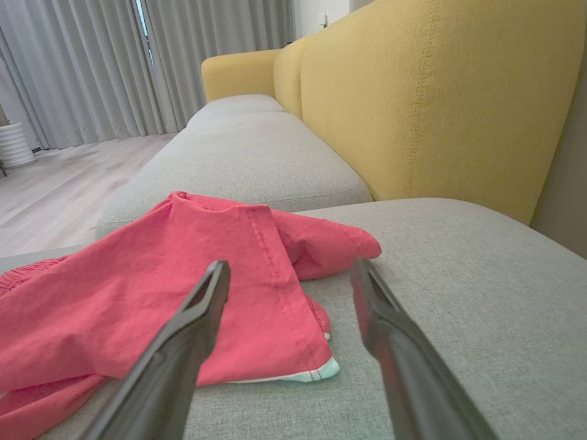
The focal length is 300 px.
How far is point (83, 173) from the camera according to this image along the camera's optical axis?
219.1cm

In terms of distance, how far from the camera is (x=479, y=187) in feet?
1.82

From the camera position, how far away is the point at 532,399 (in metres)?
0.17

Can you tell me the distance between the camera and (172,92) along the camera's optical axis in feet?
10.69

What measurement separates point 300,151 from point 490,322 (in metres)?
0.62

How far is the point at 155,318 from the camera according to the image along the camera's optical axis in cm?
19.8

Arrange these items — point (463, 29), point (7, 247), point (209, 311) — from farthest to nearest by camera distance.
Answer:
point (7, 247), point (463, 29), point (209, 311)

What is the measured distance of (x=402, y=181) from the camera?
571 mm

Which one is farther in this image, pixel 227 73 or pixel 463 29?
pixel 227 73

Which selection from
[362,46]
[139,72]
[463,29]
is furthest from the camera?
[139,72]

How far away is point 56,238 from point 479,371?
1.58m

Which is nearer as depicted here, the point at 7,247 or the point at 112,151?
the point at 7,247

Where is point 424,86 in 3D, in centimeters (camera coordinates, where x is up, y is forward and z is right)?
(20.9, 49.2, 20.4)

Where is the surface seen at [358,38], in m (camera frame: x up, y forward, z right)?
(0.396, 0.690, 0.142)

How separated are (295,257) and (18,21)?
13.417ft

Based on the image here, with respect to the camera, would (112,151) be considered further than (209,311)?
Yes

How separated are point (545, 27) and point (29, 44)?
404.1 cm

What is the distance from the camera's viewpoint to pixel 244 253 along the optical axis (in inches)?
8.70

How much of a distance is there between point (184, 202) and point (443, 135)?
0.45 meters

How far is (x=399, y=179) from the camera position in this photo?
0.57 meters

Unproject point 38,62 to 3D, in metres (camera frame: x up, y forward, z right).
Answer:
(1.559, 2.933, -2.518)

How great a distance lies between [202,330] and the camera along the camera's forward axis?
7.9 centimetres

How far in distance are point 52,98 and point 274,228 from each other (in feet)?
13.01
